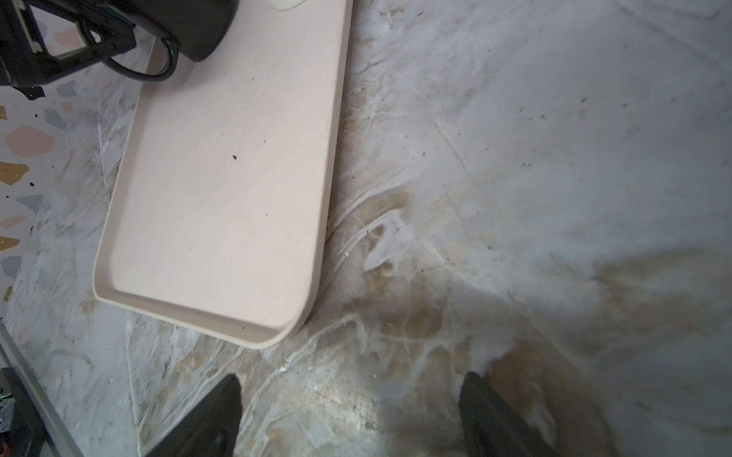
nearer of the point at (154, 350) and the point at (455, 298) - the point at (455, 298)
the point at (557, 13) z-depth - 4.5 inches
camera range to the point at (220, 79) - 9.1 inches
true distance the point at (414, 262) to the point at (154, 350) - 8.3 inches
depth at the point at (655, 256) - 3.4 inches
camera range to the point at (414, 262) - 4.7 inches
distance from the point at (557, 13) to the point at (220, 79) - 9.3 inches
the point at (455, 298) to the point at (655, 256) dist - 2.3 inches
